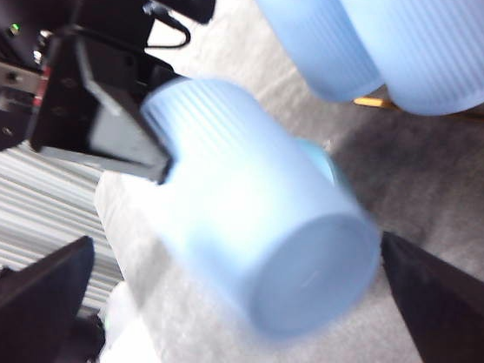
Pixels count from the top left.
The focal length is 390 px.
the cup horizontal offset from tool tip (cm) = right: 0.3
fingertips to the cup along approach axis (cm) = 2.2
